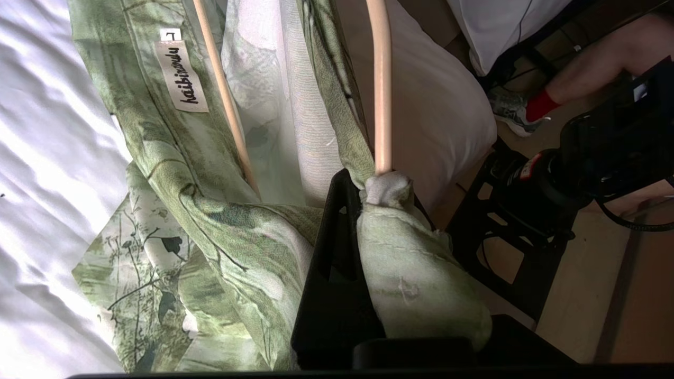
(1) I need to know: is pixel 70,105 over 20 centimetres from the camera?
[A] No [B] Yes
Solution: [B] Yes
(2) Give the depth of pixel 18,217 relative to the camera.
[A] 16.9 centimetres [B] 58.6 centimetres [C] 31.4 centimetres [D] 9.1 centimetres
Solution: [C] 31.4 centimetres
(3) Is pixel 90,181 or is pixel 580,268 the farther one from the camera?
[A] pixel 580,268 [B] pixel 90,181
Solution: [A] pixel 580,268
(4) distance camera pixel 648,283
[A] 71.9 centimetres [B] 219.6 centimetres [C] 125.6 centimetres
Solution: [C] 125.6 centimetres
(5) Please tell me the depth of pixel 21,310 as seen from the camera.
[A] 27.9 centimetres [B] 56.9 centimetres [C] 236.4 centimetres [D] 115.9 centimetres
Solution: [A] 27.9 centimetres
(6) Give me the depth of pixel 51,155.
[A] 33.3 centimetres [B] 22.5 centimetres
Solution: [A] 33.3 centimetres
